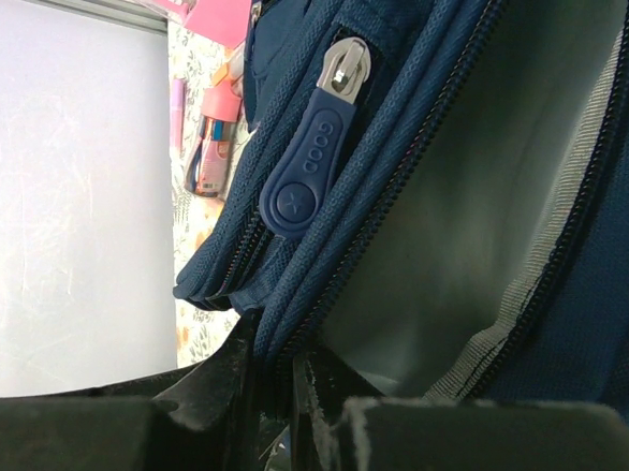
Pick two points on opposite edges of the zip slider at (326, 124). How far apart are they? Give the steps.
True size ~ 5.2 cm
Opposite edges: (275, 233), (364, 43)
Size in the image = sqrt((364 - 275)**2 + (233 - 43)**2) = 210 px
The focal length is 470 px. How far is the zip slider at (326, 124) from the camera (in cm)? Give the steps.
Distance from the camera = focal length * true size / size in the image = 470 * 5.2 / 210 = 11.6 cm
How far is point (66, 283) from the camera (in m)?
0.745
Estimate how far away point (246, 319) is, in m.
0.129
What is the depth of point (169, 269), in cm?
83.7
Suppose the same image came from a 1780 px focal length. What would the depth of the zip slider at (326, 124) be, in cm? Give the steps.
Distance from the camera = focal length * true size / size in the image = 1780 * 5.2 / 210 = 44.1 cm
